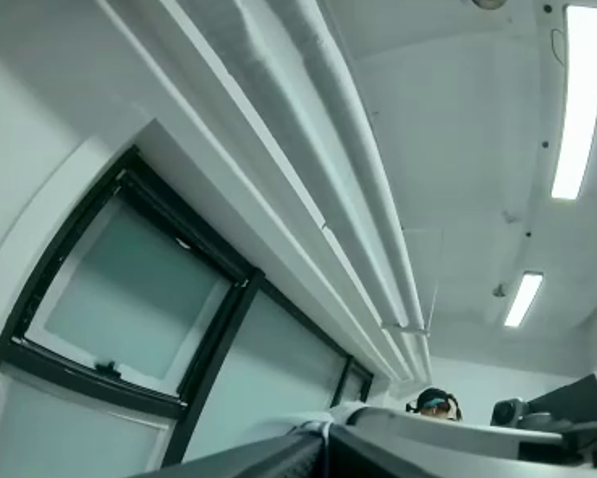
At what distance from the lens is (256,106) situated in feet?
2.70

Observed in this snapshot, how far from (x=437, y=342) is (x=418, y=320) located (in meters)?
3.04

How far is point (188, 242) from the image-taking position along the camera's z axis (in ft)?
3.79

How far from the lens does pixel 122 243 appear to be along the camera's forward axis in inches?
38.20

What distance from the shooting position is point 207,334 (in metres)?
1.23

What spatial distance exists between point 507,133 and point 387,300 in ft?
5.45

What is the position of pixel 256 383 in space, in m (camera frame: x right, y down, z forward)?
(-0.312, 0.967, 1.467)

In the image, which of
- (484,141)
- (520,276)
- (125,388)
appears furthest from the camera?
(520,276)

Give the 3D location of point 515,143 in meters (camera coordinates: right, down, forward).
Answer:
(1.686, -0.882, 1.547)

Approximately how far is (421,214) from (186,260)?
237.5cm

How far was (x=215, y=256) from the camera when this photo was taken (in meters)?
1.25

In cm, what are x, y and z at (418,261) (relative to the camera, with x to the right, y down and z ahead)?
(165.4, 26.3, 313.9)

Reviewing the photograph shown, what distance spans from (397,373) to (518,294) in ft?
7.11

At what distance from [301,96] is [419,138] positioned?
5.037ft

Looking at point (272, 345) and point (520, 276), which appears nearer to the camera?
point (272, 345)

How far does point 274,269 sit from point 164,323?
0.65 m

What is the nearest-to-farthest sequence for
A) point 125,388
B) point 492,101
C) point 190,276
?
point 125,388 → point 190,276 → point 492,101

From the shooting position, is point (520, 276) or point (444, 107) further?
point (520, 276)

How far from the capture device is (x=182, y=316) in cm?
115.8

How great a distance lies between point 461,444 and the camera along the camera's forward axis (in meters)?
0.06

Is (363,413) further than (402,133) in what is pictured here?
No

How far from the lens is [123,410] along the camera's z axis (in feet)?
2.68

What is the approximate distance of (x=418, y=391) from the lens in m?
3.41
